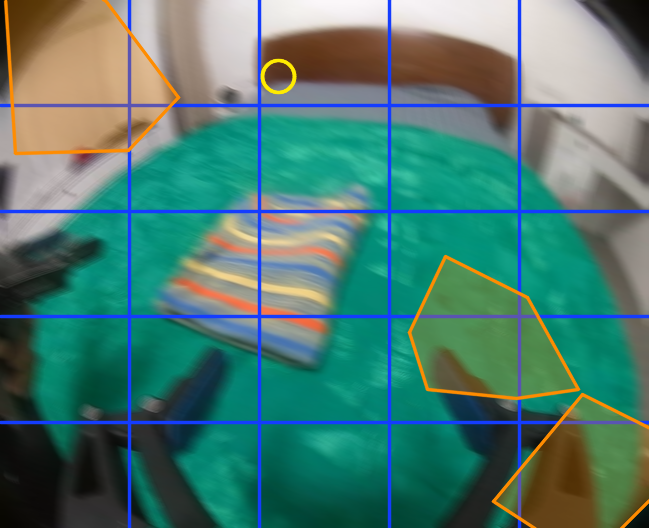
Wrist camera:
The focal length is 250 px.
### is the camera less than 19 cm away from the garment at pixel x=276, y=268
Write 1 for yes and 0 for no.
0

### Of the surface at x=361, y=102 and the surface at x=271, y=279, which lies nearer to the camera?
The surface at x=271, y=279 is closer.

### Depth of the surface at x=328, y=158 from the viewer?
It's roughly 50.5 cm from the lens.

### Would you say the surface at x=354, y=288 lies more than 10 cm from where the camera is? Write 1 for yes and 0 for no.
1

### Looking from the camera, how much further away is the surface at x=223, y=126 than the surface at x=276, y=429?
Close to 70.3 cm.

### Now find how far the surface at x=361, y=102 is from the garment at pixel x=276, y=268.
Straight line: 115.2 cm.

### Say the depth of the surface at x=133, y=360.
It's roughly 18.4 cm from the lens.

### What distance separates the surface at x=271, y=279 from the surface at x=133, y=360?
About 17.8 cm, straight-line.

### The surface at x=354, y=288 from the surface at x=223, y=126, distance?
The distance is about 101.4 cm.

